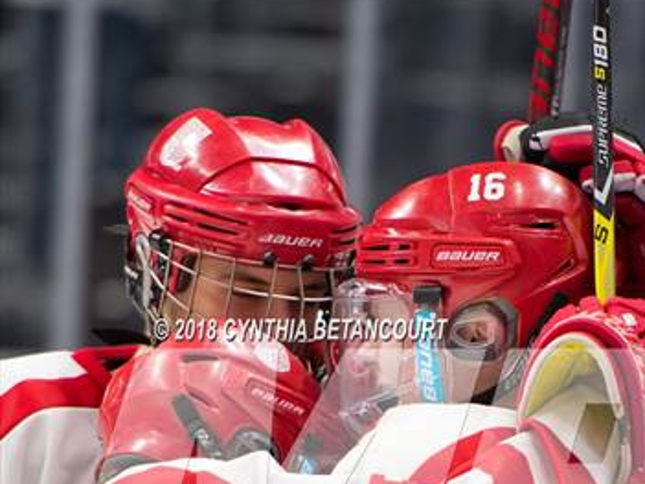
In this image, the depth of the red hockey helmet at x=236, y=218 is roughly 2.88m.
Edge to edge, the red hockey helmet at x=236, y=218 spans 0.22m.
Seen from the camera, the red and white glove at x=636, y=210 lies at a depth of 2.69m.
